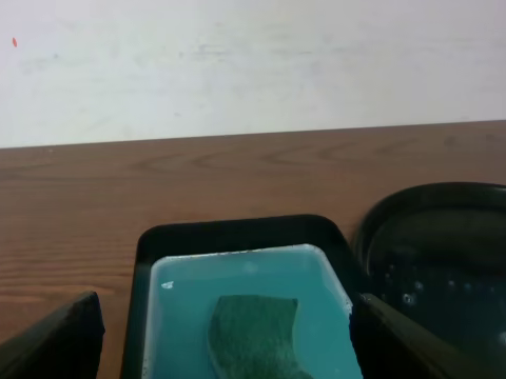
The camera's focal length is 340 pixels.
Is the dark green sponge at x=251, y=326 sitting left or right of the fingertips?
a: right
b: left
a
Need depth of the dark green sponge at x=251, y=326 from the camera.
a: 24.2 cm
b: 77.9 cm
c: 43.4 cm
a
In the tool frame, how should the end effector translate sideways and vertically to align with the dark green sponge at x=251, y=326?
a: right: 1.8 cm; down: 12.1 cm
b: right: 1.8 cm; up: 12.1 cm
a
